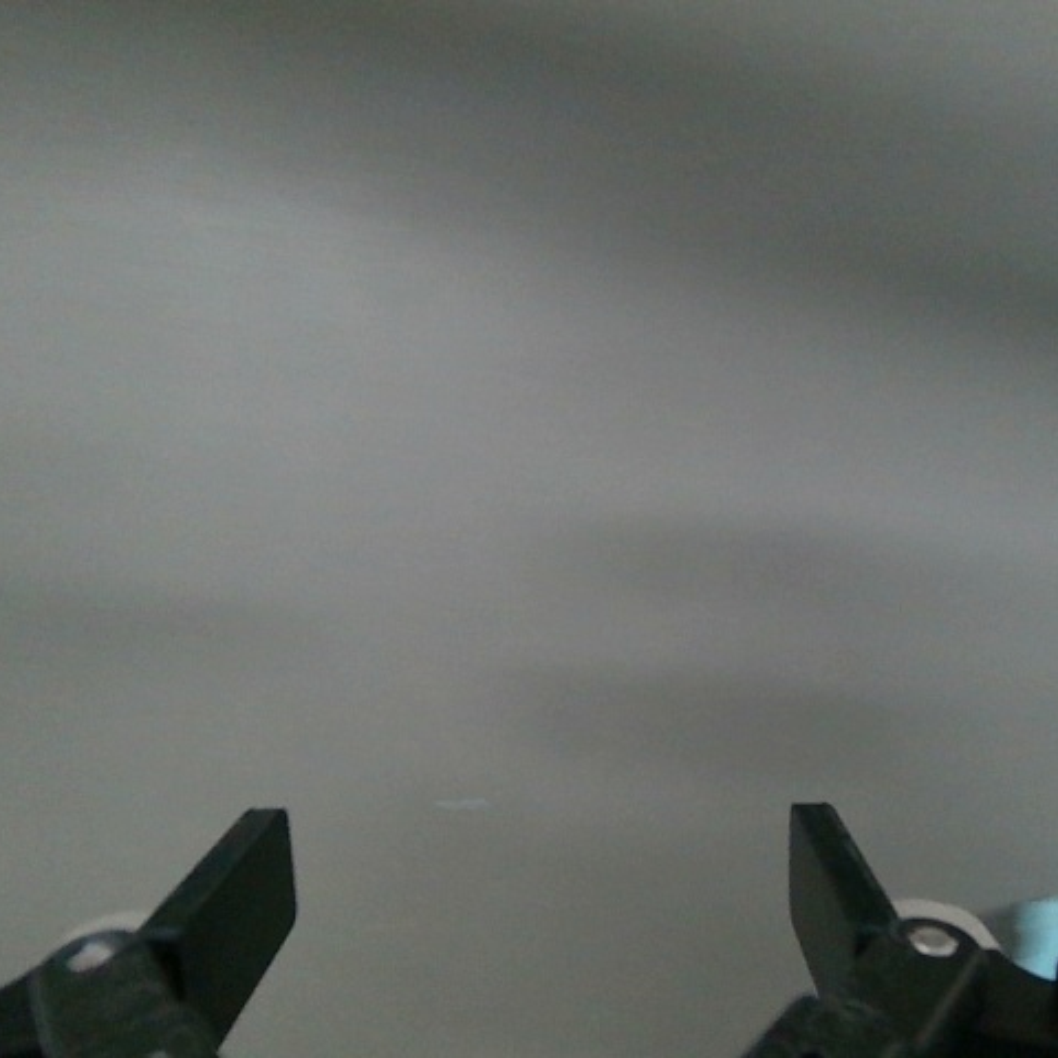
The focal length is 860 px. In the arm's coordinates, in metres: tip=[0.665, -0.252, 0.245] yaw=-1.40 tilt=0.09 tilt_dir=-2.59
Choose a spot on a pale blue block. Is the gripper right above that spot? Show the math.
Pale blue block: pixel (1054, 926)
Going straight down, the gripper lands at: (558, 581)
Gap right in the picture ≈ 0.257 m
Gap up in the picture ≈ -0.195 m
Picture right, in the arm's axes = (cos(yaw), sin(yaw)) = (cos(-1.40), sin(-1.40)) = (0.170, -0.985)
Picture up, in the arm's axes = (-sin(yaw), cos(yaw)) = (0.985, 0.170)
Move = gap right × picture right + gap up × picture up = 0.257 × (0.170, -0.985) + (-0.195) × (0.985, 0.170) = (-0.148, -0.286) m
Target = tip + move = (0.665, -0.252) + (-0.148, -0.286) = (0.517, -0.538) m
Length of the move = √((-0.148)² + (-0.286)²) = 0.322 m
Lined up (within 0.02 m)? 0.322 ≥ 0.02, so no
